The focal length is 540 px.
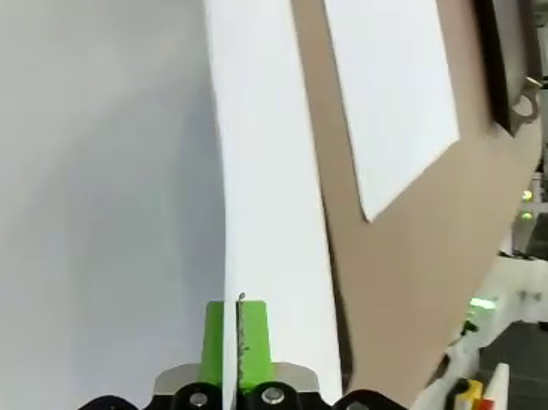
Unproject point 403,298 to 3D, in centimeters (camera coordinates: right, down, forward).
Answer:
(11.6, 8.3, 46.5)

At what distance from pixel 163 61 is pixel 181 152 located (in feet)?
0.141

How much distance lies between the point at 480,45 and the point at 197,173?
1.652 ft

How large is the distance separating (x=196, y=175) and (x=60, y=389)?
117mm

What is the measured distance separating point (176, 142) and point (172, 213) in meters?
0.033

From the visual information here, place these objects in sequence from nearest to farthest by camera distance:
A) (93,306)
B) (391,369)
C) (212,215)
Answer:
(93,306), (212,215), (391,369)

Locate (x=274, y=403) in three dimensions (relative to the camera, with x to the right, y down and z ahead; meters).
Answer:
(0.001, 0.041, 0.108)

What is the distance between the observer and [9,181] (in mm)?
180

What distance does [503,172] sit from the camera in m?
0.731

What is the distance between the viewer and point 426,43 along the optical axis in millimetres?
477

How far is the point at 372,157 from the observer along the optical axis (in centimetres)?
40.0

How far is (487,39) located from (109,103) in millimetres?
554

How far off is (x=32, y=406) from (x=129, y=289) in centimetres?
6.6

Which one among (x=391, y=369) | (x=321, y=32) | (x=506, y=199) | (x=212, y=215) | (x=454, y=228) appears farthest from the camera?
(x=506, y=199)

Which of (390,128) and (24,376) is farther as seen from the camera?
(390,128)

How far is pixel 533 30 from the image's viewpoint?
798mm

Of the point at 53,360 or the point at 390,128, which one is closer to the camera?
the point at 53,360

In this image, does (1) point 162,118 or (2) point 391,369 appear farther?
(2) point 391,369

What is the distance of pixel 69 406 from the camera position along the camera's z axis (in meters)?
0.204

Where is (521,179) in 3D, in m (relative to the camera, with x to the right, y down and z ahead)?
(0.410, -0.038, 0.827)

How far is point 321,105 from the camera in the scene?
13.40 inches

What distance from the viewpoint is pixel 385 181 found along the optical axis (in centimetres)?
41.9

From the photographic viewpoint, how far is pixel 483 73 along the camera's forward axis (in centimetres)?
63.2
